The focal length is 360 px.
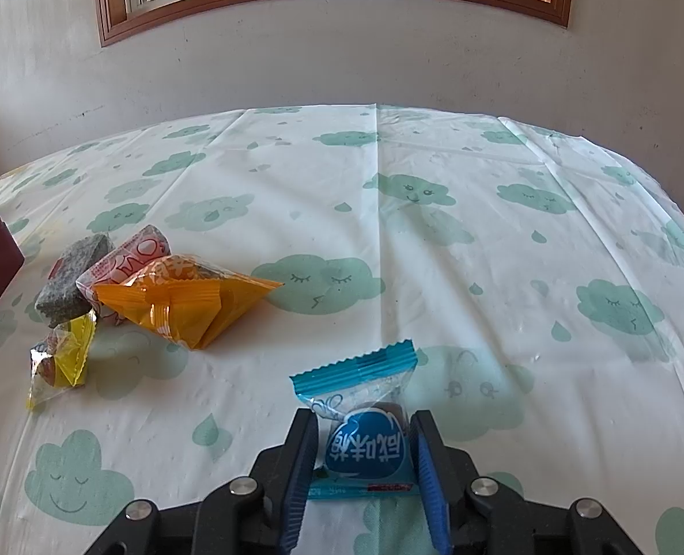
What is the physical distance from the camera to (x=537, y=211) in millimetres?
240

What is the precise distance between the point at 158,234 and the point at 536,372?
0.656 feet

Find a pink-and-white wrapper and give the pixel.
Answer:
[128, 259]

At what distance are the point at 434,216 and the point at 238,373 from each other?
158 mm

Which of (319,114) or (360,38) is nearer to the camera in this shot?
(319,114)

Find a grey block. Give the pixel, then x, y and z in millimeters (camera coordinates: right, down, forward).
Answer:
[74,273], at (-152, -8, 159)

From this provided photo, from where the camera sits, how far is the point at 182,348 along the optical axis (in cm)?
15.3

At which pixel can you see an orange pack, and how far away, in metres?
(183, 302), 0.140 metres

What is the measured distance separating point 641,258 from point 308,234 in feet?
0.819

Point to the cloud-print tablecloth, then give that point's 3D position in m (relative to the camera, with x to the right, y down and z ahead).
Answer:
(483,250), at (0.084, -0.018, 0.200)

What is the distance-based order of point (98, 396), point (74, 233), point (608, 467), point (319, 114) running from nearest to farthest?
point (608, 467) → point (98, 396) → point (74, 233) → point (319, 114)

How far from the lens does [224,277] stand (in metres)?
0.149

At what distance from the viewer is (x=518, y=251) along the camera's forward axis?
7.90 inches

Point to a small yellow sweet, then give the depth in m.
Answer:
[59,368], 0.122 m

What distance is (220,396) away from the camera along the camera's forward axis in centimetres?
13.4

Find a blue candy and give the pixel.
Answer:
(365, 440)

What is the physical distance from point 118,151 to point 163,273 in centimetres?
38.3

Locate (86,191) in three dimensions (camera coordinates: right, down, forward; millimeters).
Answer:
(-282, -106, 310)

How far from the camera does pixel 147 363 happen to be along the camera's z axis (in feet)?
0.481

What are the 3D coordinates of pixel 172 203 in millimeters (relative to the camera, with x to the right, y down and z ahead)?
(-136, -63, 258)

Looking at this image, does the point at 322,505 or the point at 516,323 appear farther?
the point at 516,323

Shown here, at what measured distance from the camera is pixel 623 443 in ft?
0.346

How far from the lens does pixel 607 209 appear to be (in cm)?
25.4
